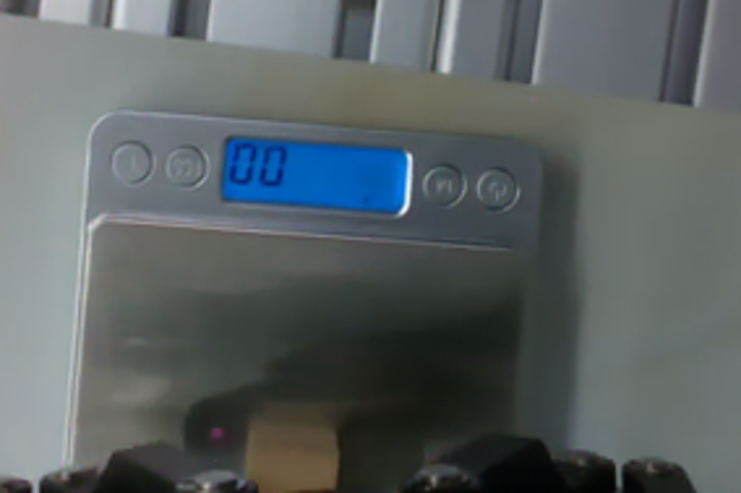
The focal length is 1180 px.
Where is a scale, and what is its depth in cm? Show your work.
Position in the image: (309, 251)
Edges: (81, 287), (521, 320)
Apparent size = √((521 − 81)² + (320 − 287)²) = 441 px
True size ≈ 9.9 cm
Depth = focal length × true size / apparent size = 1180 × 9.9 / 441 = 26.5 cm
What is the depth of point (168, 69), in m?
0.275
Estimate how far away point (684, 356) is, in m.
0.280
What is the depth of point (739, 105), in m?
0.282
